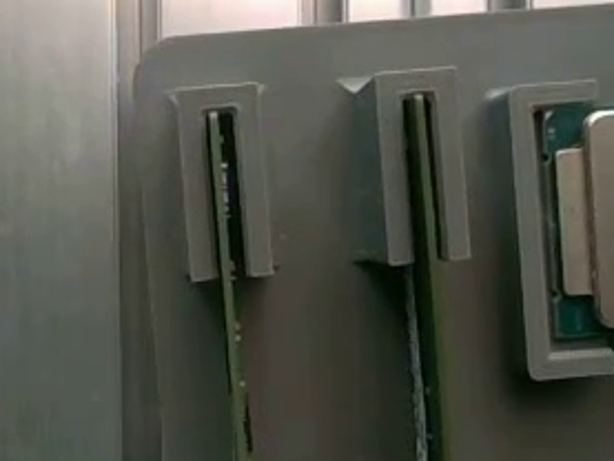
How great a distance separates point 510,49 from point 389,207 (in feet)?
0.164

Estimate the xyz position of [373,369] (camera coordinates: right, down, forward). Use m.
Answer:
(0.013, 0.029, 0.183)

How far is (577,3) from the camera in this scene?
19.7 centimetres

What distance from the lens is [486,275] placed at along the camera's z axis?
0.186 meters

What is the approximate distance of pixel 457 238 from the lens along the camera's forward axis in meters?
0.162

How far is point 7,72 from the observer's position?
18.2 cm

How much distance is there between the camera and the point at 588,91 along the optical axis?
0.586ft

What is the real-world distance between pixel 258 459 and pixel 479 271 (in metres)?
0.060

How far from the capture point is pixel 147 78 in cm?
18.1

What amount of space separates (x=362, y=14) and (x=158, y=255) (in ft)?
0.223

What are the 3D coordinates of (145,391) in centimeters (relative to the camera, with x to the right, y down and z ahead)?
(-3.5, 3.5, 18.4)

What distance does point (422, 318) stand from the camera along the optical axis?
0.169 meters

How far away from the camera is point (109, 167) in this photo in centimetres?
18.4

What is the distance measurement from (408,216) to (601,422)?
0.067m

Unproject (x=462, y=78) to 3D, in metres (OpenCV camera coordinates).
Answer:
(0.032, -0.031, 0.187)

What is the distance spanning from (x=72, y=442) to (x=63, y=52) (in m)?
0.084

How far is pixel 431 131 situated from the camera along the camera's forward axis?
6.43 inches
